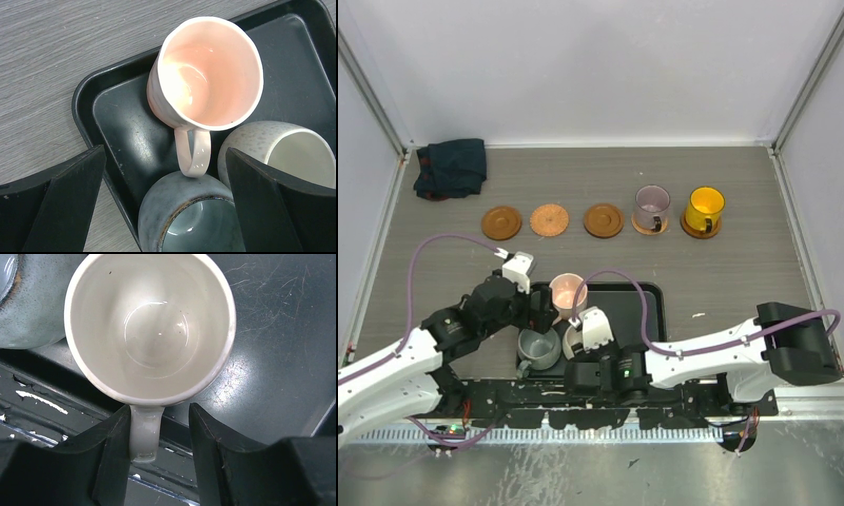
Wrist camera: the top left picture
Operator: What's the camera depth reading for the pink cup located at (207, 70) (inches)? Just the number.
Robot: 8.9
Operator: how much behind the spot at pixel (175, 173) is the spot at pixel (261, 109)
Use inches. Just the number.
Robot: 2.6
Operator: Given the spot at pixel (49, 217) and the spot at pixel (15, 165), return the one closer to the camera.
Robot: spot at pixel (49, 217)
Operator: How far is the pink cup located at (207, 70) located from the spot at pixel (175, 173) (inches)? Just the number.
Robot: 4.5
